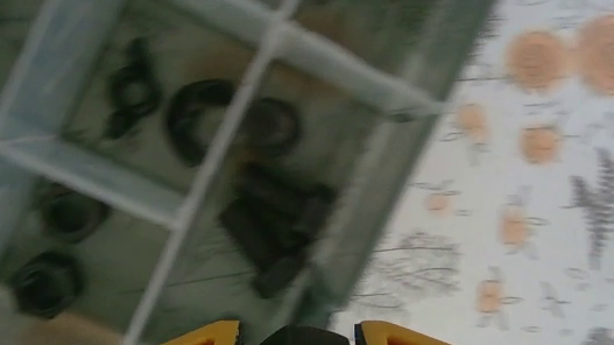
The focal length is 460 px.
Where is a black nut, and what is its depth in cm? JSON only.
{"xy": [46, 286], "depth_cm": 18.5}
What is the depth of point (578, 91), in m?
0.220
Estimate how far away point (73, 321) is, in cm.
20.0
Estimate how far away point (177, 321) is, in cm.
20.6
